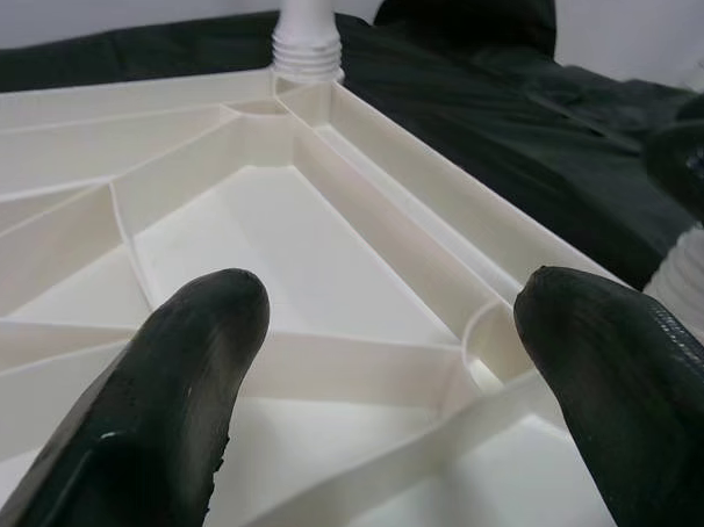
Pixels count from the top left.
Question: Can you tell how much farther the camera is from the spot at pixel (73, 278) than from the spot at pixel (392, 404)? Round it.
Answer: About 0.03 metres.

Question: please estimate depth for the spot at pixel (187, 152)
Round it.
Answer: About 0.24 metres.

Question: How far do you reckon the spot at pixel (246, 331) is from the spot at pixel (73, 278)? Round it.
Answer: About 0.15 metres.

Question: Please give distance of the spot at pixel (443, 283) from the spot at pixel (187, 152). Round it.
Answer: About 0.15 metres.

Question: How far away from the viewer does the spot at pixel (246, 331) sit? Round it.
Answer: About 0.09 metres.

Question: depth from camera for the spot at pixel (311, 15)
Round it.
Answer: About 0.29 metres.

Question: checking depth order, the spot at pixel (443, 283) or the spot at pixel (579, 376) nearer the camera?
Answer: The spot at pixel (579, 376).

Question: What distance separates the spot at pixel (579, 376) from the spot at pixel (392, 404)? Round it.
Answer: About 0.10 metres.

